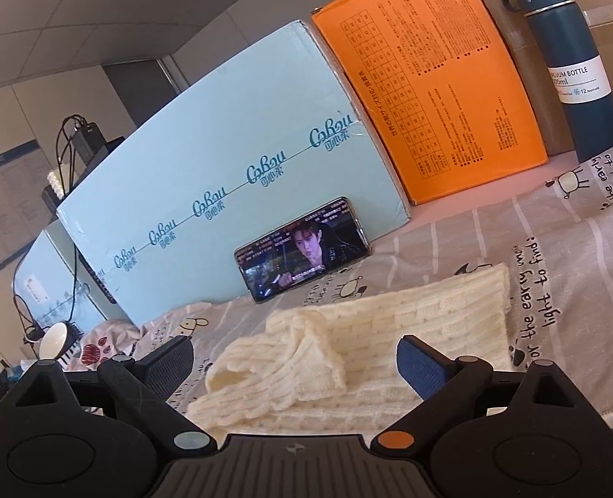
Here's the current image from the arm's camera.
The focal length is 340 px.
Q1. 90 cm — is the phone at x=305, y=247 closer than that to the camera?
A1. Yes.

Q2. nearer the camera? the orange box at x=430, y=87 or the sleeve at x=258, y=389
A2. The sleeve.

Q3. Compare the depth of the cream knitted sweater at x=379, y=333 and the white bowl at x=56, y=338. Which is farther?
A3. The white bowl.

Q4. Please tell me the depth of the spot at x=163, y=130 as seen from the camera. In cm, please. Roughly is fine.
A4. 40 cm.

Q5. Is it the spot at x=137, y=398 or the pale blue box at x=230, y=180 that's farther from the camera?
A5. The pale blue box at x=230, y=180.

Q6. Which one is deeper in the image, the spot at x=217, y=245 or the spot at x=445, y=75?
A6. The spot at x=217, y=245.

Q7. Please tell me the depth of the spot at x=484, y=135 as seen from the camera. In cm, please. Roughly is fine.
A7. 37 cm.

